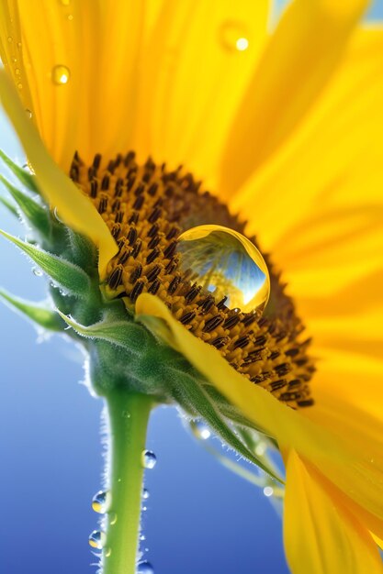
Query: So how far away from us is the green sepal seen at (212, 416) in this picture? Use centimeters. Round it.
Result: About 11 centimeters from the camera.
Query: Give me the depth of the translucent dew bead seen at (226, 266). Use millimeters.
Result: Maybe 121 millimeters.
